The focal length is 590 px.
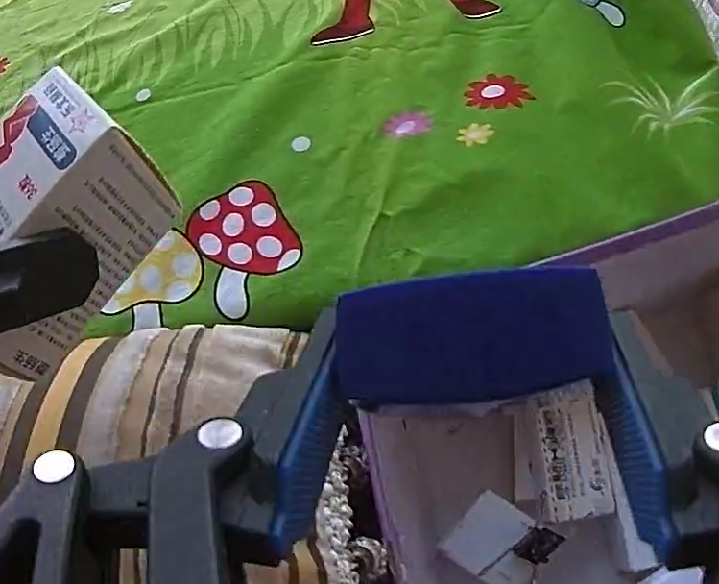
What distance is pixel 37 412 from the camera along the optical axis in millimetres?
179

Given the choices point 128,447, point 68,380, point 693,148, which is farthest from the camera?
point 693,148

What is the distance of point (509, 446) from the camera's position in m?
0.301

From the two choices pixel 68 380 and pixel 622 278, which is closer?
pixel 68 380

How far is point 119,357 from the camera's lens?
20.8cm

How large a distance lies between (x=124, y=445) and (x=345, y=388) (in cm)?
10.3

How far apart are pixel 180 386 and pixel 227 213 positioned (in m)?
0.115

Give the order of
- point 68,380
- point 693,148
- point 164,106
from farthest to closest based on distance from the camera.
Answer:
point 164,106
point 693,148
point 68,380

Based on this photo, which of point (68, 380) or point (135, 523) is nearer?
point (135, 523)

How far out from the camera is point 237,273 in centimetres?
27.2

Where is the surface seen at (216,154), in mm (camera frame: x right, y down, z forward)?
(-78, -70, 305)

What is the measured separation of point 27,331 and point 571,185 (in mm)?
232

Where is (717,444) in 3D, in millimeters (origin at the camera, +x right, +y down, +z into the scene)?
(49, 24, 71)

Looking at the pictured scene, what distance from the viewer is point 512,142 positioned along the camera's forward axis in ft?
0.909

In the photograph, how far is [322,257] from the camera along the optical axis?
267 mm

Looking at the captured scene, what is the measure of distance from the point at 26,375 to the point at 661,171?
27.3 cm

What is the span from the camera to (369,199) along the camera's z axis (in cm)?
27.8

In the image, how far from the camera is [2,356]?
0.427 feet

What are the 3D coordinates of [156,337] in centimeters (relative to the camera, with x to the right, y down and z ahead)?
(-8.0, 2.1, 22.5)

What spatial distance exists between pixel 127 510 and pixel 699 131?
298 mm

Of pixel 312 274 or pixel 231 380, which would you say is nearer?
pixel 231 380

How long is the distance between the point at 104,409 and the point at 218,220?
0.131m

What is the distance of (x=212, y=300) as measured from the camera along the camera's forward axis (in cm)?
26.8
